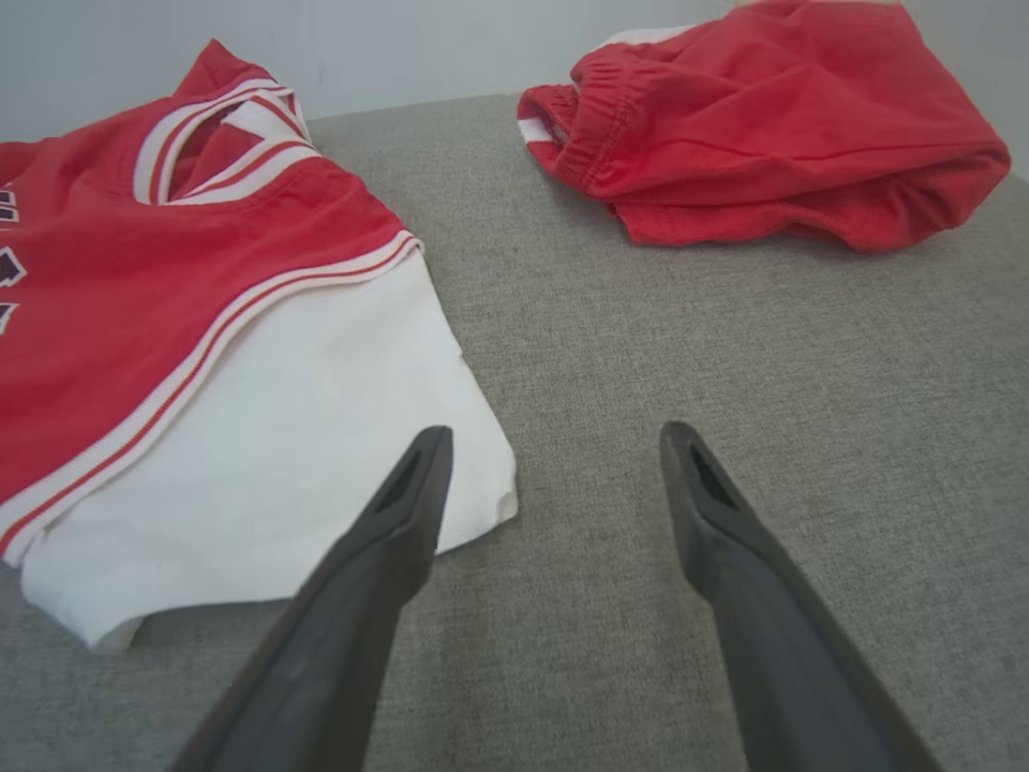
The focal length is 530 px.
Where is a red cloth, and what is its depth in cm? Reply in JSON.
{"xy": [786, 121], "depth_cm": 18.9}
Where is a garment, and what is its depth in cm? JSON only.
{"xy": [158, 416], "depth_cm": 15.8}
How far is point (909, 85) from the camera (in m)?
0.186
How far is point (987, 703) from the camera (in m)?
0.111
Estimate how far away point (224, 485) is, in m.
0.147
